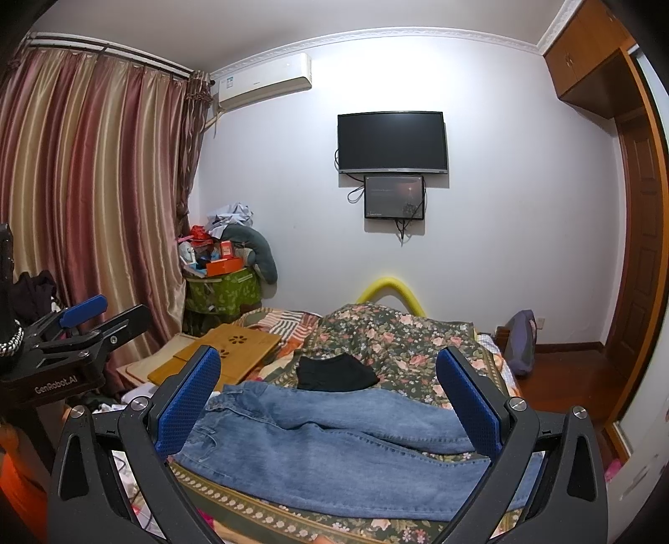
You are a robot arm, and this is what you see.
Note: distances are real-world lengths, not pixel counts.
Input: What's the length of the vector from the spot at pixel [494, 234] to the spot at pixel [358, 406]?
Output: ~1.53 m.
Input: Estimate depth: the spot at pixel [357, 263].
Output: ~1.81 m.
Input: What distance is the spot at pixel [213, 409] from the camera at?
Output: ~0.52 m.
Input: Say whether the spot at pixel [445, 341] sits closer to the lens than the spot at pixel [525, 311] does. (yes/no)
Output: Yes.
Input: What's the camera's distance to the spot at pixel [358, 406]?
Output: ~0.52 m.
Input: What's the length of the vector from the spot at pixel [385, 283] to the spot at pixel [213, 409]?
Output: ~1.43 m.
